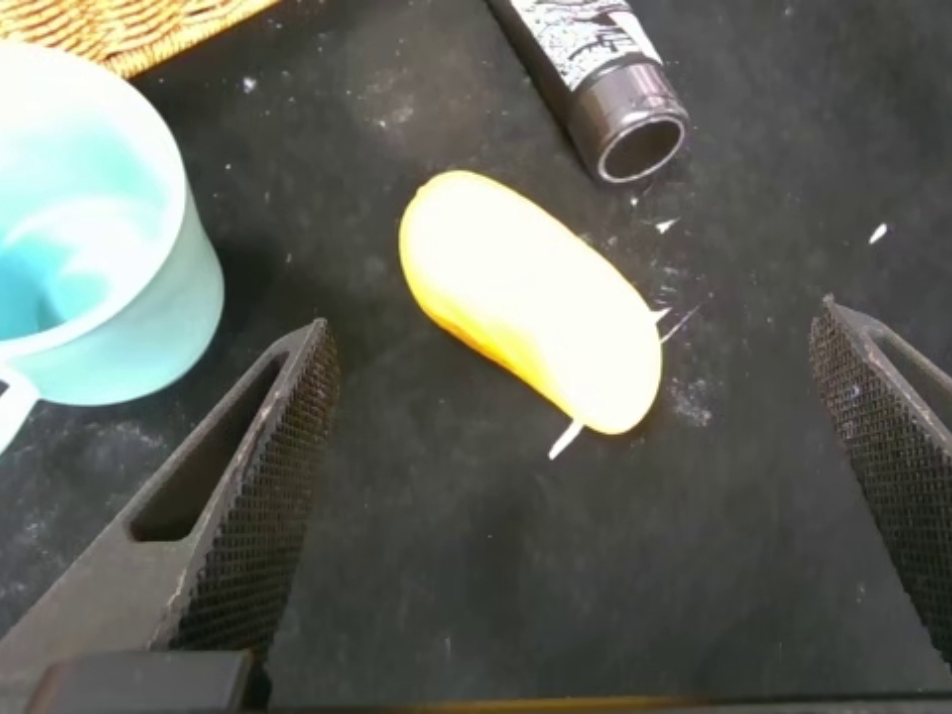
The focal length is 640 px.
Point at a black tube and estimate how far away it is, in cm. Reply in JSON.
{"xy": [592, 72], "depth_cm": 27.2}
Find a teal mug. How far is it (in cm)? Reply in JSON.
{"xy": [36, 219], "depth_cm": 21.0}
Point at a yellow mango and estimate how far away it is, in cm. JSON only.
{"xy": [524, 298], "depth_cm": 22.9}
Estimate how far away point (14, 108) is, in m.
0.167
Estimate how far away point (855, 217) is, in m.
0.341
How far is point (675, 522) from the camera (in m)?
0.268
